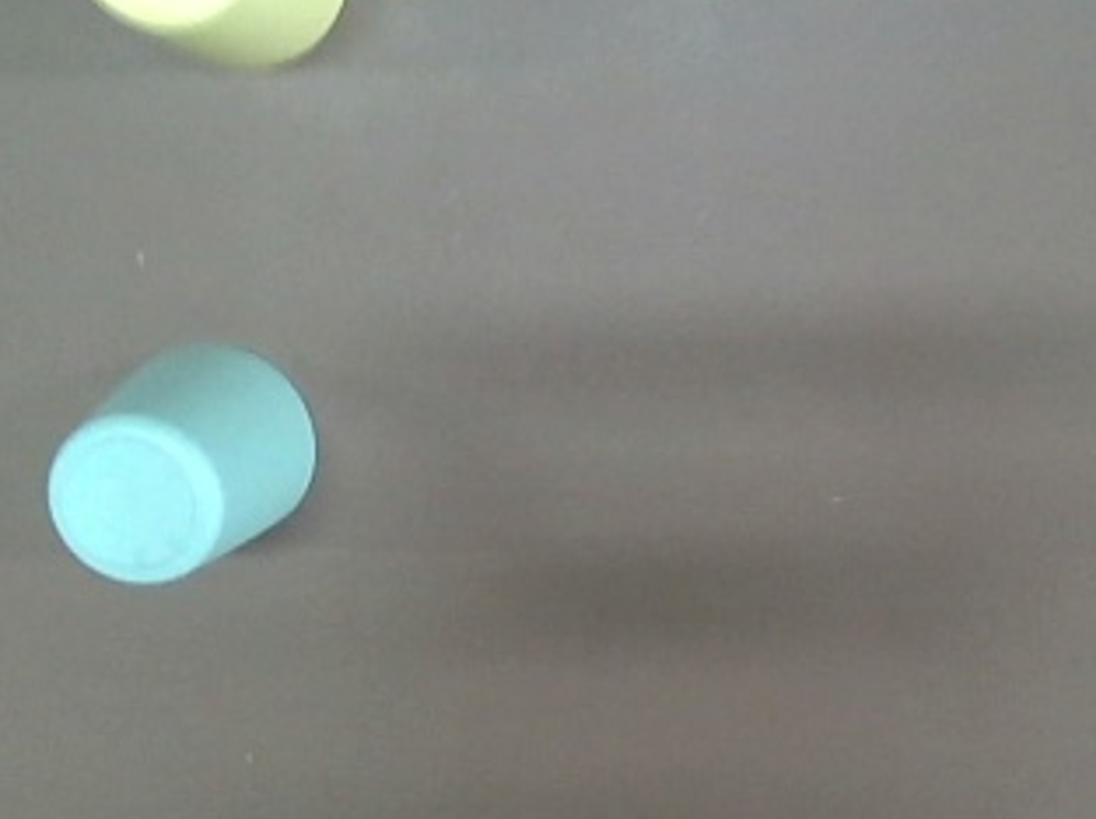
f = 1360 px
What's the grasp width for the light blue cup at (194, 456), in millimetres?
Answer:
63 millimetres
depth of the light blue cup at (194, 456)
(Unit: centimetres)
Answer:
41.3 centimetres
